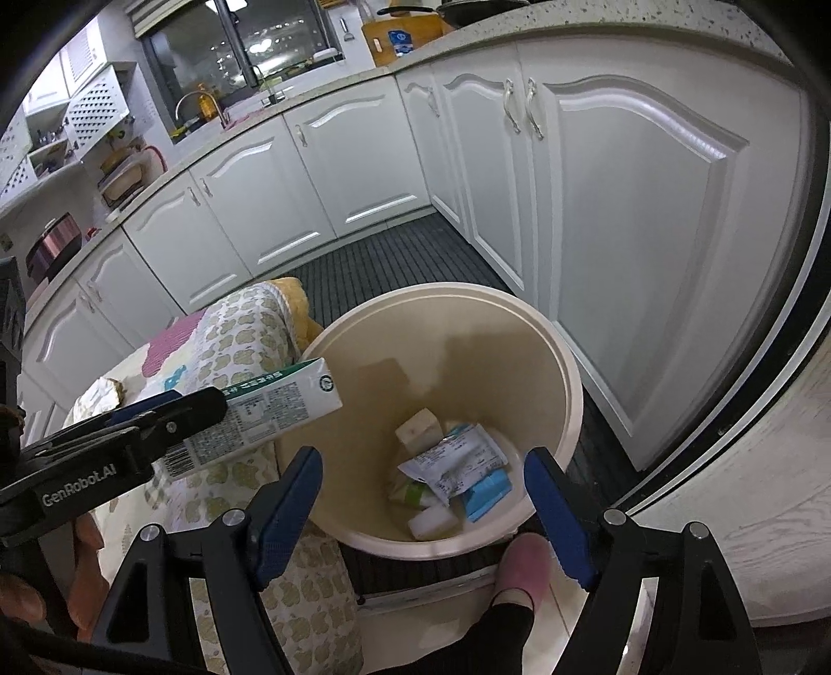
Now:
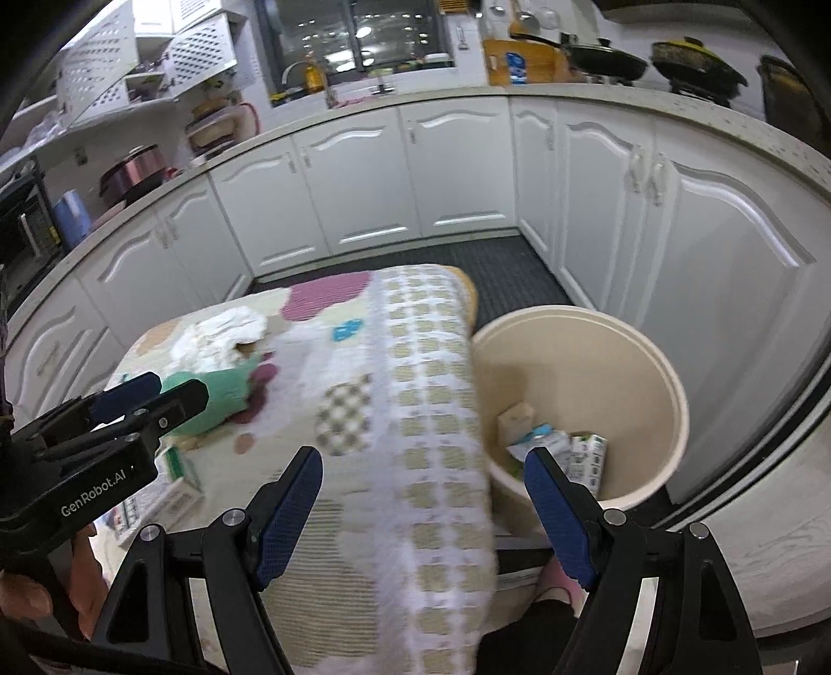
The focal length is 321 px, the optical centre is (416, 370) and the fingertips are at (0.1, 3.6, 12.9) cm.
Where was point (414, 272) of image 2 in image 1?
[235, 299]
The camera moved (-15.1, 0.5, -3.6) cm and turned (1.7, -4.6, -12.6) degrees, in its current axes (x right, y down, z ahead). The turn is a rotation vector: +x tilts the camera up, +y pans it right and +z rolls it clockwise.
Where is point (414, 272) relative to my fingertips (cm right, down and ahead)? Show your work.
Same point in image 1: (235, 299)
Lens distortion: too large to triangulate
Estimated depth ~ 35.4 cm
Right of the camera ~ -0.2 cm
Down from the camera ~ -11.1 cm
Offset = (right, down, depth) - fingertips = (-0.2, -11.1, 35.4) - (0.1, 3.6, 12.9) = (-0.3, -14.7, 22.5) cm
Between the fingers? no
